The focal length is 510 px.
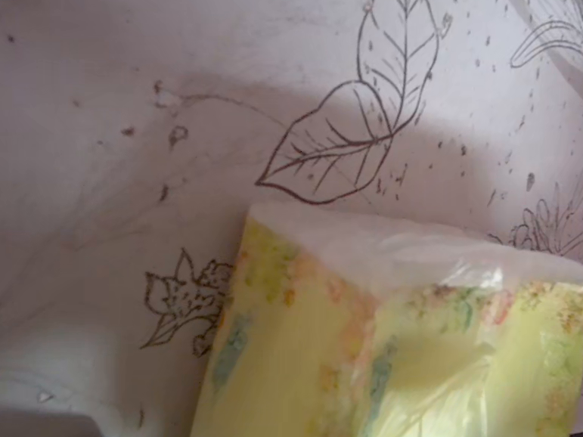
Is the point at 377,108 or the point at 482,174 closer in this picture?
the point at 377,108

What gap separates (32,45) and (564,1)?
0.521ft

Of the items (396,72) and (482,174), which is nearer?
(396,72)

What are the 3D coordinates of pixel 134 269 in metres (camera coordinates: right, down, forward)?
(-0.028, 0.008, 0.097)

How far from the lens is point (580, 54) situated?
0.17 meters

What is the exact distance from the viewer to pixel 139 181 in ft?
0.31

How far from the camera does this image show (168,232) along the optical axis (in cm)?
9.9

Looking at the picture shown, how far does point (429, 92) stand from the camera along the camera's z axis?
131 millimetres

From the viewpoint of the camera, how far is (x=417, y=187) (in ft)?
0.45

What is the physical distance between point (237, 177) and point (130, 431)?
50 mm

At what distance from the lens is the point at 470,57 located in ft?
0.45

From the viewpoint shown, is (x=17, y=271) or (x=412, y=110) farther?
(x=412, y=110)

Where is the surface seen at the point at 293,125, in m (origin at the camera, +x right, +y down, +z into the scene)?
(0.001, -0.019, 0.109)

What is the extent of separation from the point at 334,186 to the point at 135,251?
46 millimetres

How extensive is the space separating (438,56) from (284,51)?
4.9 centimetres

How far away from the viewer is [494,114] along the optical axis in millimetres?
149

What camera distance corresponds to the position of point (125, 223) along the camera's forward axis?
0.09m

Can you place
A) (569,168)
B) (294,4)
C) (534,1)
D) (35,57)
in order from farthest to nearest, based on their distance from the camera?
1. (569,168)
2. (534,1)
3. (294,4)
4. (35,57)

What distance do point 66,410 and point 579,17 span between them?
0.18 metres

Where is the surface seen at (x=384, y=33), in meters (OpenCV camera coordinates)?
(0.022, -0.042, 0.118)

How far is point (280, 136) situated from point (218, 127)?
0.047ft

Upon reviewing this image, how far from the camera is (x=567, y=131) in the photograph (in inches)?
6.97

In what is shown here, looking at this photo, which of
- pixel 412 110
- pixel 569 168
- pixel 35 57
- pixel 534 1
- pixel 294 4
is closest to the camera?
pixel 35 57
